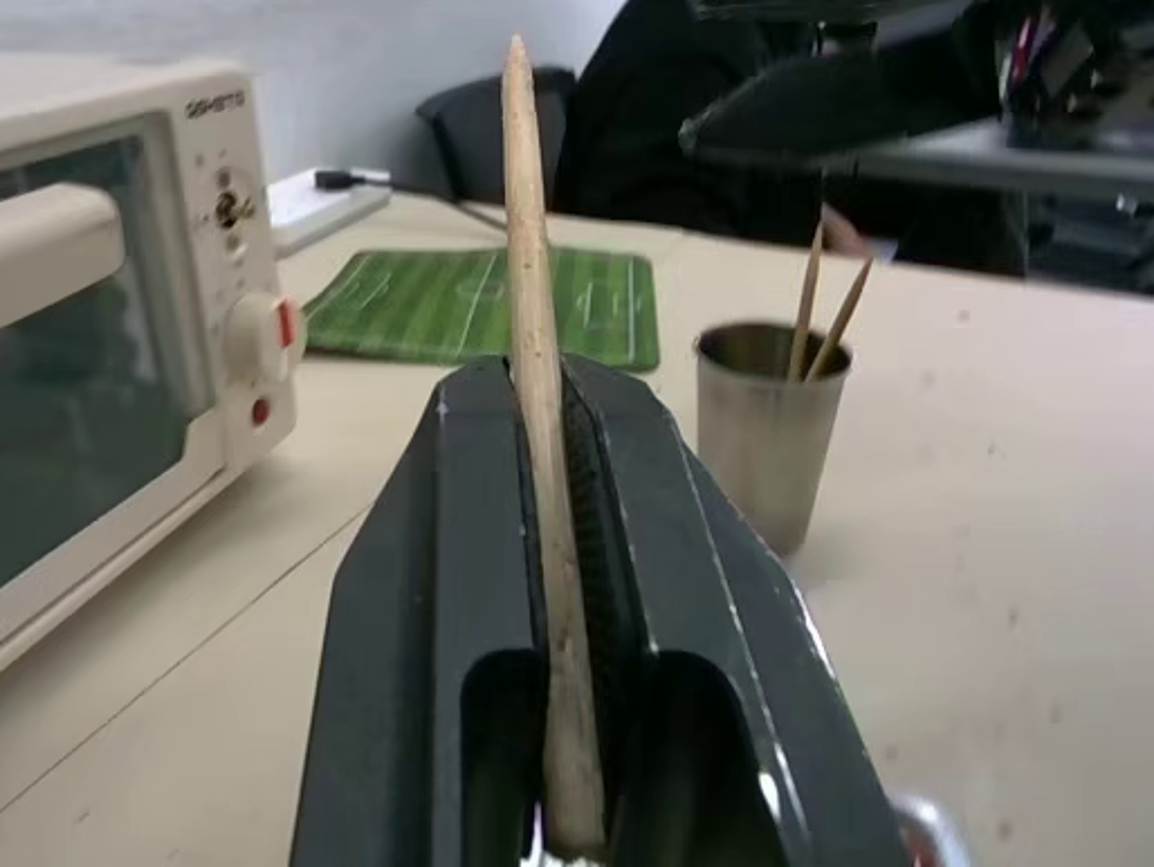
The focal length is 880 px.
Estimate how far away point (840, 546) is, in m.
0.369
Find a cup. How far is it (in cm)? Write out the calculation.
Pixel: (771, 432)
Edges: (697, 416), (828, 450)
Size in the image = √((828 - 697)² + (450 - 416)²) = 135 px
Actual size ≈ 5.3 cm
Depth = focal length · actual size / size in the image = 880 · 5.3 / 135 = 34.5 cm
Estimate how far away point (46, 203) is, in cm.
24.2
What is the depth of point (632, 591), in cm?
6.2
